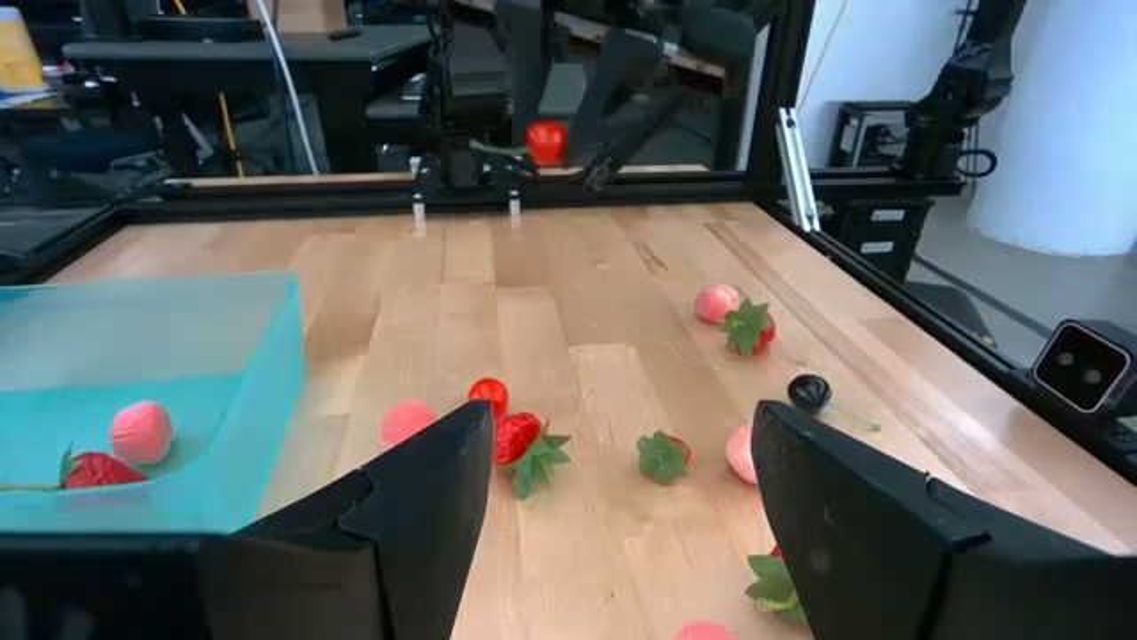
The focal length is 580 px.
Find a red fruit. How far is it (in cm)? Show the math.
Pixel: (519, 427)
Edges: (518, 413), (518, 457)
Apparent size = 457 - 413 = 44 px
Actual size ≈ 2.3 cm
Distance = focal length × actual size / apparent size = 580 × 2.3 / 44 = 30.3 cm
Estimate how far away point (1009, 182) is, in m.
2.902
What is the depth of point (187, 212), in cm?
62.2
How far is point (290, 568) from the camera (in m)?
0.043
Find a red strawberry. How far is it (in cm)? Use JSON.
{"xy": [93, 470], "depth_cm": 26.0}
